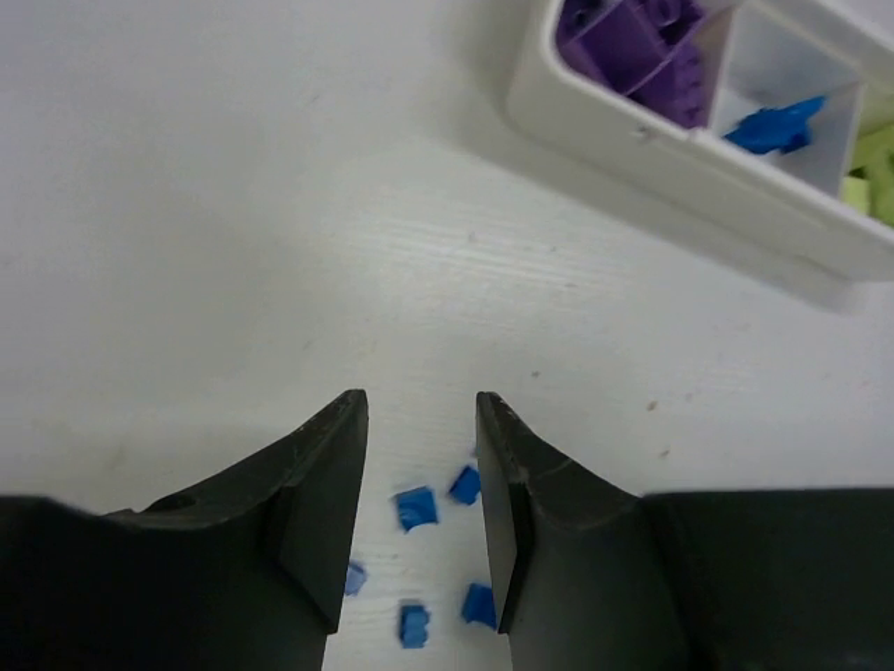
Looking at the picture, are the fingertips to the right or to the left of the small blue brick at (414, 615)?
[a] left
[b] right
b
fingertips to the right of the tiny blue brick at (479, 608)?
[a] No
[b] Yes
a
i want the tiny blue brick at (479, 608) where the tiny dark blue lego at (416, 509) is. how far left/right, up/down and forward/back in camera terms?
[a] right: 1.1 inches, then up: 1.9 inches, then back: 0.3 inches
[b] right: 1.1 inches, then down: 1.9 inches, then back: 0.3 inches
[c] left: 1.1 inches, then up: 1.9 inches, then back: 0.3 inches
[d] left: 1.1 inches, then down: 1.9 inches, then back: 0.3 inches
c
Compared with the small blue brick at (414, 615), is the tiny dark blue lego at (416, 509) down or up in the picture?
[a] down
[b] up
b
